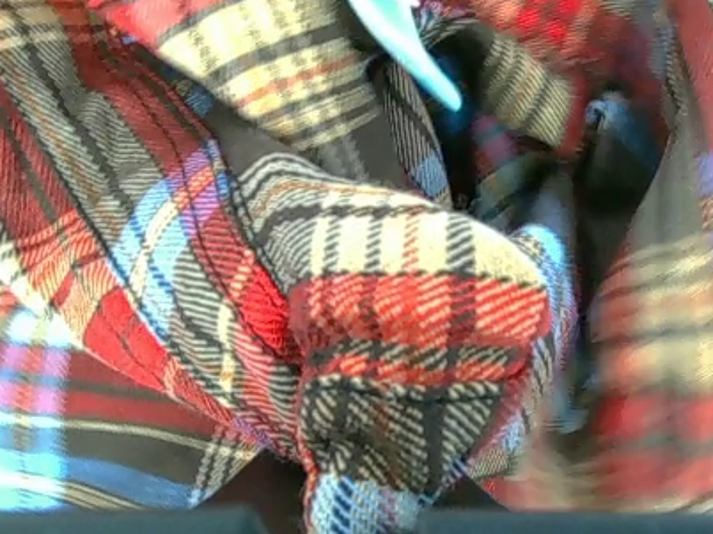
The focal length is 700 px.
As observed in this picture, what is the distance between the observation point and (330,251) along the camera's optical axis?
0.090 meters

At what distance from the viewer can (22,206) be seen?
12.1 centimetres

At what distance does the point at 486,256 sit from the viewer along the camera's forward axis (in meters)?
0.085

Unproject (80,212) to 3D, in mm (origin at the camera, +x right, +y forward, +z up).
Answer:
(-47, 120, 9)

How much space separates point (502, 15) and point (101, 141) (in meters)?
0.085

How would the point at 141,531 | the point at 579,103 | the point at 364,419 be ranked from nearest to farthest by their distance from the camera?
the point at 141,531, the point at 364,419, the point at 579,103

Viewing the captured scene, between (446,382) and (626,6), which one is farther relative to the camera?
(626,6)

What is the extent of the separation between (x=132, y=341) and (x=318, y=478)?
0.054 m

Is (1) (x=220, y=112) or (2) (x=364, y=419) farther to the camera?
(1) (x=220, y=112)

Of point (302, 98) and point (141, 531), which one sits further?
point (302, 98)

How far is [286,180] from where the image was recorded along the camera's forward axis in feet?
0.364

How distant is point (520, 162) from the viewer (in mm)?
164

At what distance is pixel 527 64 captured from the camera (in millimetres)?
156

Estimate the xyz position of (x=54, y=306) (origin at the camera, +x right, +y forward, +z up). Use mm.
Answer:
(-53, 121, -7)

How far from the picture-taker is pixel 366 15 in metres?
0.139

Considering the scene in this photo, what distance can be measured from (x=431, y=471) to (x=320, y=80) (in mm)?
87

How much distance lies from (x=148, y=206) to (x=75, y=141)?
0.021 meters

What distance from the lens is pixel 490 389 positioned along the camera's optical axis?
8.3 centimetres

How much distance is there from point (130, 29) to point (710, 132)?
10.7cm

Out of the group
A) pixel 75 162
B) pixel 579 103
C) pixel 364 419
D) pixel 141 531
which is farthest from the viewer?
pixel 579 103

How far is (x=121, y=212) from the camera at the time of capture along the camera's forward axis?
0.119 metres

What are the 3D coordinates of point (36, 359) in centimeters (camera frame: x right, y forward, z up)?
(-8.5, 18.4, -2.5)

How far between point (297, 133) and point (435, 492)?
7.9cm
